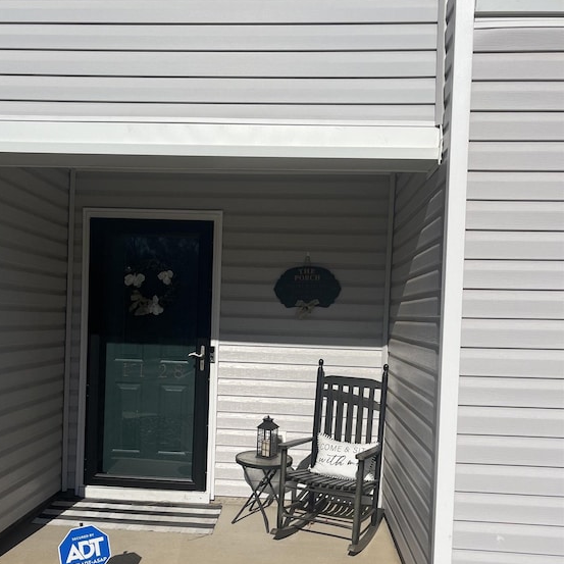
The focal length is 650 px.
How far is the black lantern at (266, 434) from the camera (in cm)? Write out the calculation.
Edges: (268, 416), (268, 458)
Physical size: about 27.5 cm
Apparent size = 458 - 416 = 42 px
Distance = focal length * physical size / apparent size = 650 * 27.5 / 42 = 425.6 cm
